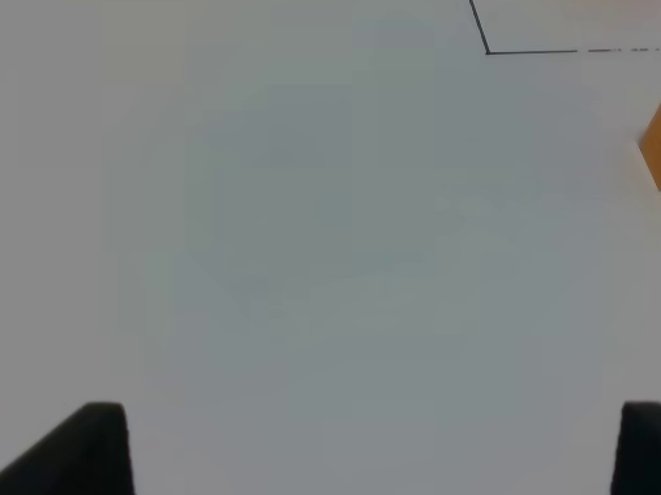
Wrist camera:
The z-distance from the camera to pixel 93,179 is 0.38 metres.
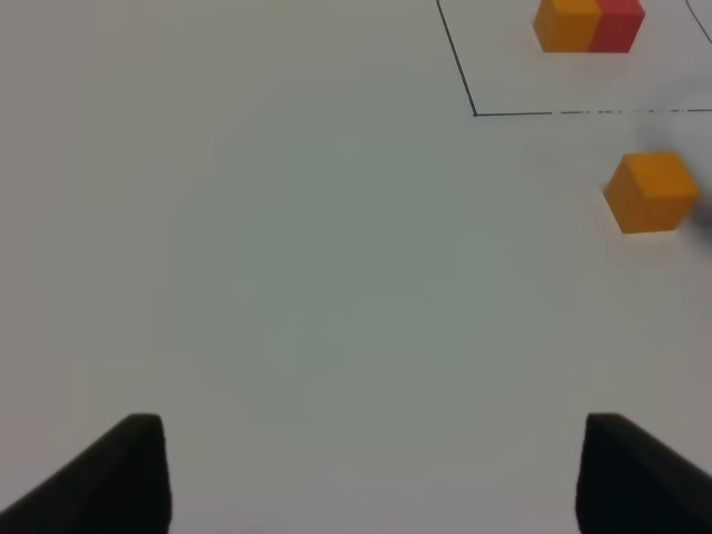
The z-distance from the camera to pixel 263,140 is 0.43 metres.
